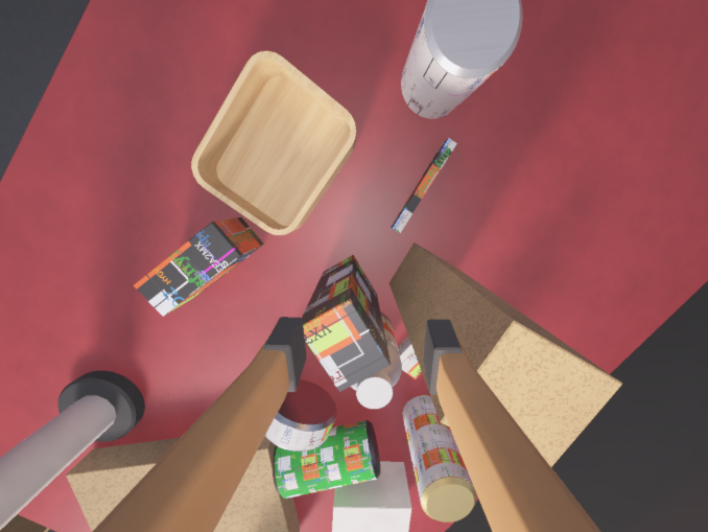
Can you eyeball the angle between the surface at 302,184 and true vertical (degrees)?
90
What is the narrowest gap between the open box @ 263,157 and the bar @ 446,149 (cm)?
7.7
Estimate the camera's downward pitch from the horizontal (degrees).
78
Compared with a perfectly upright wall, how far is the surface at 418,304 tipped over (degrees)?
0
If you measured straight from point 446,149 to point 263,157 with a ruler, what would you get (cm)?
18.9
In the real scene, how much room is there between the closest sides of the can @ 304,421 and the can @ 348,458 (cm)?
1.1
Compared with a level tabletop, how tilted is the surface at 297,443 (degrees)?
10
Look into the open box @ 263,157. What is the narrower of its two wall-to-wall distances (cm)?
10.0
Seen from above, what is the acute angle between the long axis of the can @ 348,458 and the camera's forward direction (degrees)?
74
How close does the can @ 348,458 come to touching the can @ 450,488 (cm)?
4.1
